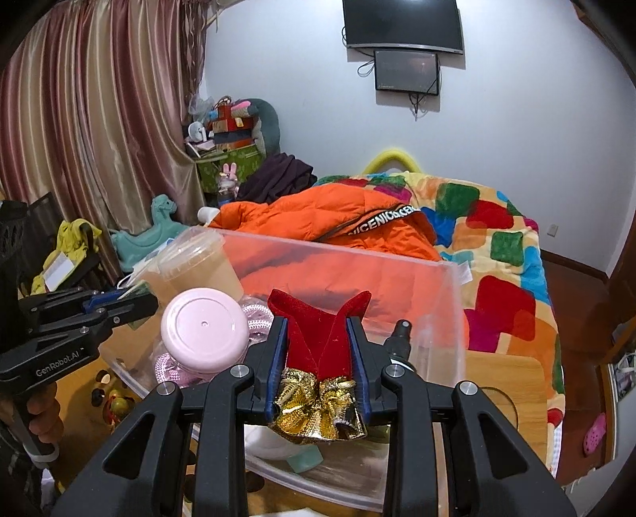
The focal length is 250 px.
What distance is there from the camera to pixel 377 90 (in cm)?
124.8

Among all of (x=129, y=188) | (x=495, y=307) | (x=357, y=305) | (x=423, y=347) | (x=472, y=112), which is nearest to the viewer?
(x=357, y=305)

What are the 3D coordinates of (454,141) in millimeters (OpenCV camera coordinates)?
(896, -770, 1224)

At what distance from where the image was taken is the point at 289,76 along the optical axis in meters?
1.395

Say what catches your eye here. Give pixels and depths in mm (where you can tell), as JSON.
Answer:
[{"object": "dark spray bottle", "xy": [402, 338], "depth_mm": 166}, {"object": "red velvet pouch", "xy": [318, 330]}]

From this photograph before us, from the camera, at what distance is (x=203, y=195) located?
5.818ft

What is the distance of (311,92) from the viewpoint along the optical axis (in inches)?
55.82

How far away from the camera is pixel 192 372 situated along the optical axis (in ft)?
0.428

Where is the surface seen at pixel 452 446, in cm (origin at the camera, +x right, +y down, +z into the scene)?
(4.3, 5.7, 5.1)

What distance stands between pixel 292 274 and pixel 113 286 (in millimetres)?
1793

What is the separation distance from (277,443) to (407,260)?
0.484ft

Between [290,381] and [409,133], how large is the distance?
5.428ft

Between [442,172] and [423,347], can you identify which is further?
[442,172]

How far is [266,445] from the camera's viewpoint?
104 millimetres

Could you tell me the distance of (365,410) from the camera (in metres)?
0.065

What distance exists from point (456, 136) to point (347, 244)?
1.438 meters

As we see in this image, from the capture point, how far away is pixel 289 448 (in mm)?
104

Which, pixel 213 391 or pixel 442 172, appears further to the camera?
pixel 442 172
